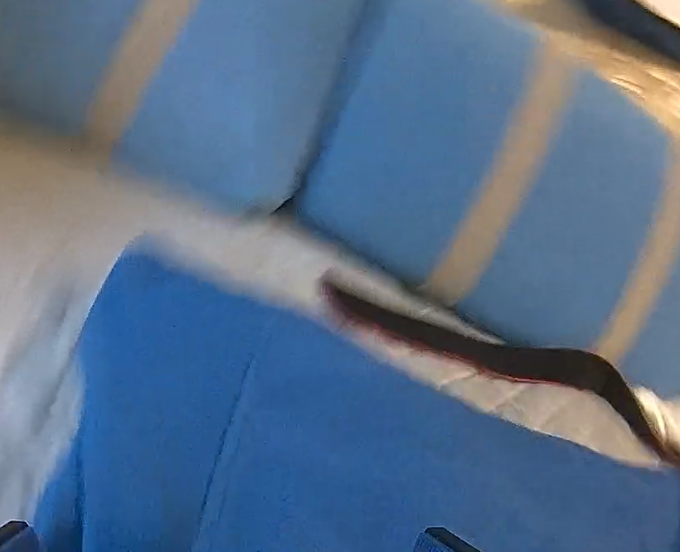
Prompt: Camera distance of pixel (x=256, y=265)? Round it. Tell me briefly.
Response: It's about 54 centimetres away.

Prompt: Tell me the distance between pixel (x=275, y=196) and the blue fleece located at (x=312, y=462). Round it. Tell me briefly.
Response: Approximately 35 centimetres.

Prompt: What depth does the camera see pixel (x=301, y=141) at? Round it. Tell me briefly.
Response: It's roughly 59 centimetres from the lens.

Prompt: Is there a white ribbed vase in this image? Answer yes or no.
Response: no

